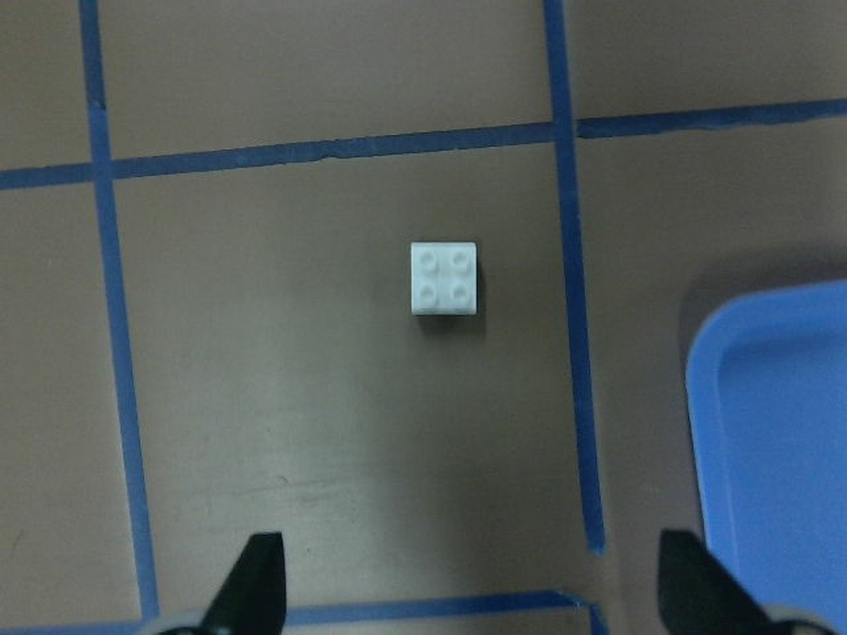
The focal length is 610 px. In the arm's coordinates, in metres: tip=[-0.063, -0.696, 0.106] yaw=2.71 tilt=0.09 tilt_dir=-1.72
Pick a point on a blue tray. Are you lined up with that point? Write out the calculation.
Blue tray: pixel (769, 356)
Spot straight below the gripper: (458, 421)
Offset right in the image ~ 0.159 m
Offset up in the image ~ 0.035 m
Image right, in the arm's axes = (cos(yaw), sin(yaw)) = (cos(2.71), sin(2.71)) = (-0.908, 0.418)
Image up, in the arm's axes = (-sin(yaw), cos(yaw)) = (-0.418, -0.908)
Move = offset right * image right + offset up * image up = 0.159 * (-0.908, 0.418) + 0.035 * (-0.418, -0.908) = (-0.159, 0.035) m
New position = tip + move = (-0.063, -0.696) + (-0.159, 0.035) = (-0.222, -0.661) m
Distance to move = sqrt((-0.159)**2 + 0.035**2) = 0.163 m
Lined up (within 0.02 m)? 0.163 >= 0.02, so no
